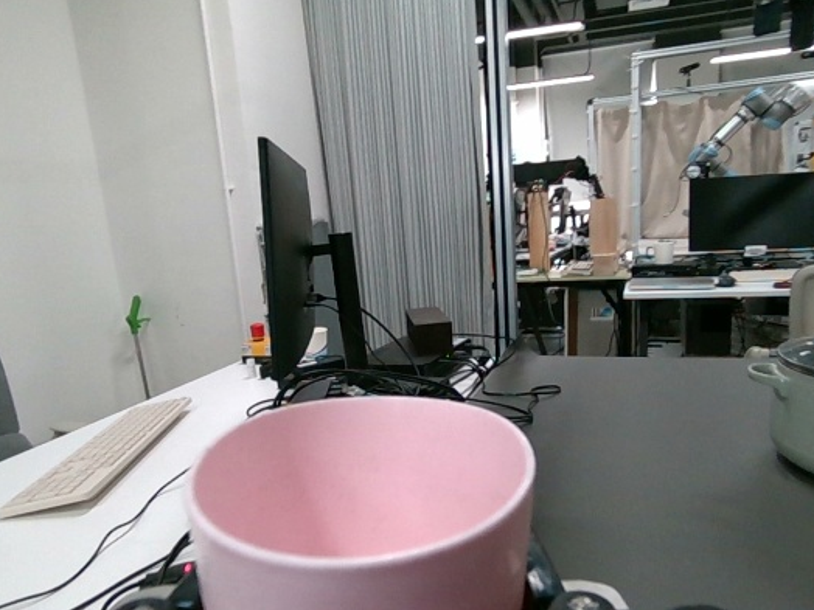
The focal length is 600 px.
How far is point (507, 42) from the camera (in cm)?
130.1
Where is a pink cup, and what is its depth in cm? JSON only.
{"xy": [361, 523], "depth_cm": 15.8}
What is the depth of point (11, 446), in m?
1.534
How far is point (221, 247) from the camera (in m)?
2.356
